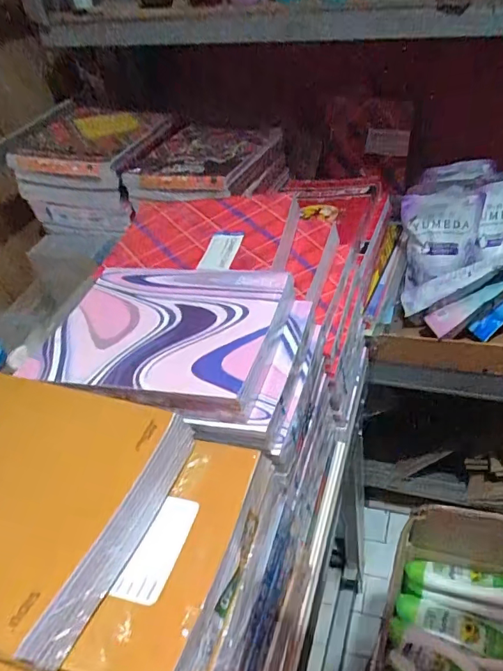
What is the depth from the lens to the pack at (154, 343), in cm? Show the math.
Edges: (51, 334), (264, 381)
Physical size across the line of sight ≈ 20.4 cm
Apparent size = √((264 - 51)² + (381 - 334)²) = 218 px
Focal length ≈ 460 px
Distance = focal length · physical size / apparent size = 460 · 20.4 / 218 = 43.0 cm
